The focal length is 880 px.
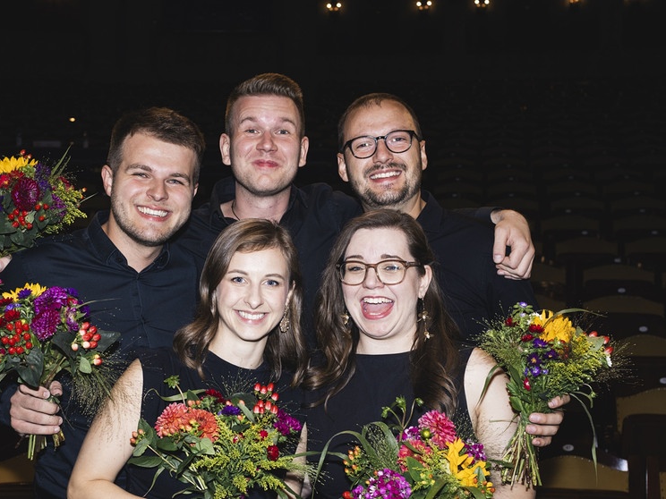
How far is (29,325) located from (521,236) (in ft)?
6.03

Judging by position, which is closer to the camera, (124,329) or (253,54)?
(124,329)

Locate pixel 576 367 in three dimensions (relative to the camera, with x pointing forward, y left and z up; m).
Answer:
(2.51, -0.69, -0.33)

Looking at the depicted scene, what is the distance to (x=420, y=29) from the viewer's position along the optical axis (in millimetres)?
21732

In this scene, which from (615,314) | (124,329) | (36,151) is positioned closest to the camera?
(124,329)

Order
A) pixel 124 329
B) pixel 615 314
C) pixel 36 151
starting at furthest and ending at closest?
pixel 36 151, pixel 615 314, pixel 124 329

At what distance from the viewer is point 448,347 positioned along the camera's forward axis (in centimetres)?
289

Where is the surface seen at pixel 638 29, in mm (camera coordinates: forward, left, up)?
(21529, -7352, 5294)

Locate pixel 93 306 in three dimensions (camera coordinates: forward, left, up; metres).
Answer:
(3.14, 0.87, -0.21)

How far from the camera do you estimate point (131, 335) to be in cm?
313

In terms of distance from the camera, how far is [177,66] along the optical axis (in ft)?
68.8

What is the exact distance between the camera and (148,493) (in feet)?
8.58

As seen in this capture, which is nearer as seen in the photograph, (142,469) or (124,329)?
(142,469)

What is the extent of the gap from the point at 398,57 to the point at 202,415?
2029 centimetres

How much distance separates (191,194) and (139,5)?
18.1m

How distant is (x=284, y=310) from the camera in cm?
291

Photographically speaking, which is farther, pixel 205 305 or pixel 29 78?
pixel 29 78

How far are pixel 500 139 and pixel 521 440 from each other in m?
12.3

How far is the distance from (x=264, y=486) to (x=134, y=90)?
1819 cm

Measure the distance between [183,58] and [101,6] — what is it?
7.26 feet

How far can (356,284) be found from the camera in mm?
2906

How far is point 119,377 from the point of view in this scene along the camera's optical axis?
2.73 metres

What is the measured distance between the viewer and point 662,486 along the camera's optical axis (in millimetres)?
4046
